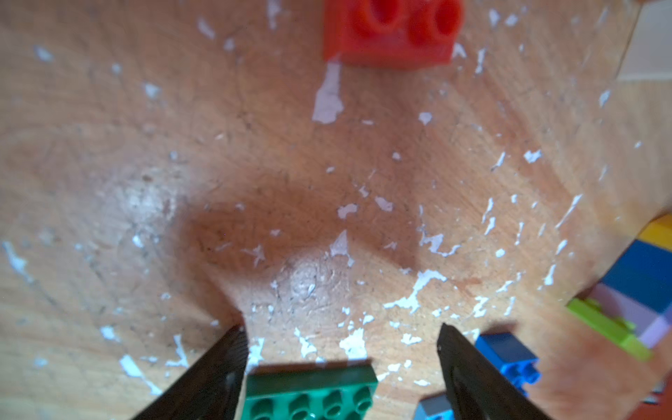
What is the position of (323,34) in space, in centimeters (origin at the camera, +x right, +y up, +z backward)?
(-0.5, 4.6, -6.9)

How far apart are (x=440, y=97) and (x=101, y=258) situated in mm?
122

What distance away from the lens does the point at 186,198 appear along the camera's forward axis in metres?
0.073

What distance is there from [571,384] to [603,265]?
0.520 ft

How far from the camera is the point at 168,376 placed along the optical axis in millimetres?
92

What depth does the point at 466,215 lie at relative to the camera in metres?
0.112

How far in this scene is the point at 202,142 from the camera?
0.069m

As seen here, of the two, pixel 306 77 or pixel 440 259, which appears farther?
pixel 440 259

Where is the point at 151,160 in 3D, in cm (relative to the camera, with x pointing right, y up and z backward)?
(-5.3, 1.1, -6.7)

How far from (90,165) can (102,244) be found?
0.074ft

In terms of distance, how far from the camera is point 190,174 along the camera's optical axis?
0.232 ft

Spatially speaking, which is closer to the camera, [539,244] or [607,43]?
[607,43]

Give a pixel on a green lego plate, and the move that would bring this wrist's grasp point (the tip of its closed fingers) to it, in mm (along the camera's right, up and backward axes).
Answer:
[309,394], offset (-14, -32, -13)

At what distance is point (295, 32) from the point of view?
0.218ft

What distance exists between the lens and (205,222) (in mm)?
77

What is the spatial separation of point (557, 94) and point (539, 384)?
251mm

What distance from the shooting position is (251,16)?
6.2cm

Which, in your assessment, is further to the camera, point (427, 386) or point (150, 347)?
point (427, 386)
